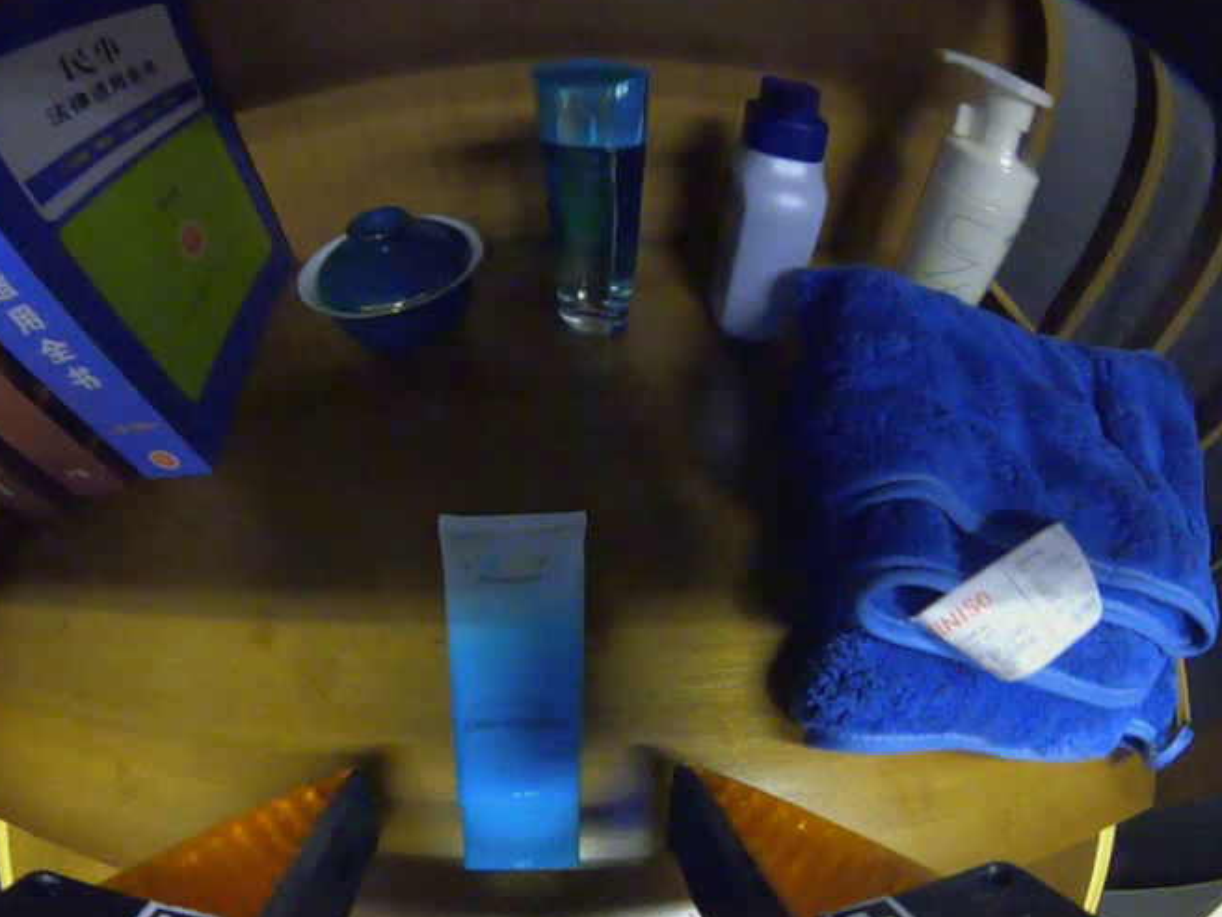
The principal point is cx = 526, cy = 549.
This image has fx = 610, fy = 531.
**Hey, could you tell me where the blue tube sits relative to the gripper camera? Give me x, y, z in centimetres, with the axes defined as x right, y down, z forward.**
(-0.3, 0.2, 18.1)

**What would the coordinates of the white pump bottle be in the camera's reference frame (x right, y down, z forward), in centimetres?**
(17.8, -13.8, 15.8)

